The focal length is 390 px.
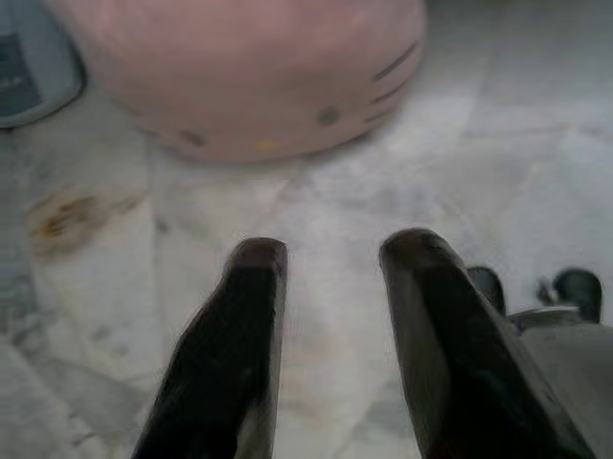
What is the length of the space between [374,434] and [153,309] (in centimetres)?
42.0

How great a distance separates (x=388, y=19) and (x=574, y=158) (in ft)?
1.261

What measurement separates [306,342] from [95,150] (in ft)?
1.805

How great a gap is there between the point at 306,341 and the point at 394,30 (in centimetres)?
46.4

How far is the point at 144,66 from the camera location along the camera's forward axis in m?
0.423

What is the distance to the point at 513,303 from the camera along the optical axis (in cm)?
59.3

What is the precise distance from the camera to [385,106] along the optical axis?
55.1 cm

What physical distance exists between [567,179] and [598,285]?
165mm

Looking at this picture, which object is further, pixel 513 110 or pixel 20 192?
pixel 20 192

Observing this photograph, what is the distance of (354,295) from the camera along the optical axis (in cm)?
62.7

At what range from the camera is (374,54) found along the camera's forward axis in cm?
44.4

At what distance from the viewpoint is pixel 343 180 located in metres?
0.638

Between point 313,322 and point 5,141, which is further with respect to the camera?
point 5,141

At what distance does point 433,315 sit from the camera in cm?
6.6

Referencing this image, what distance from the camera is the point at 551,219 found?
1.951 ft

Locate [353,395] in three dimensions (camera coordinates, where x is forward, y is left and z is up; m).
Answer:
(0.623, -0.068, -0.268)

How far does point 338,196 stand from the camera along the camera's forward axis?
0.638m

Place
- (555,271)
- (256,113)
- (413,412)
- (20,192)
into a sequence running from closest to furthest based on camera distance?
(413,412), (256,113), (555,271), (20,192)

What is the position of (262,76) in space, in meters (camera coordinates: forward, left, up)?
(0.429, 0.053, 0.167)

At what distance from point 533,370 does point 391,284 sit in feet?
0.130

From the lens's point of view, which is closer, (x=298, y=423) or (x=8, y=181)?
(x=298, y=423)

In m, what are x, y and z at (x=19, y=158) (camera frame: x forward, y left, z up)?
(0.797, 0.599, 0.143)

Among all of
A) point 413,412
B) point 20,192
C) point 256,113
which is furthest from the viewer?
point 20,192
